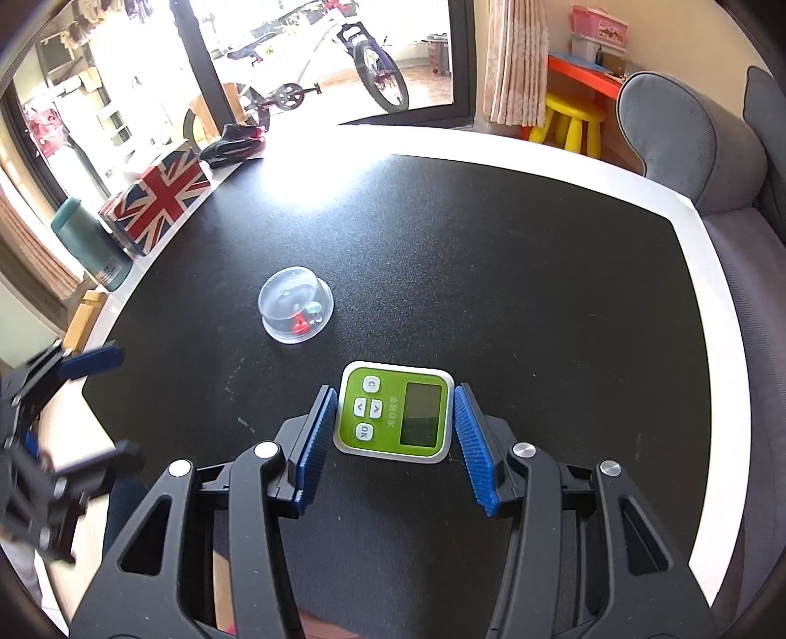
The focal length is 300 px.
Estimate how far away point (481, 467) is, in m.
0.077
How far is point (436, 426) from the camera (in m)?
0.113
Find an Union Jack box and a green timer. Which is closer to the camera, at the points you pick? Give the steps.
Union Jack box: at (148, 218), depth ≈ 30.9 cm
Green timer: at (394, 411), depth ≈ 11.6 cm
Comparison: 11.6 < 30.9
Closer: green timer
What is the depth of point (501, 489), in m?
0.065
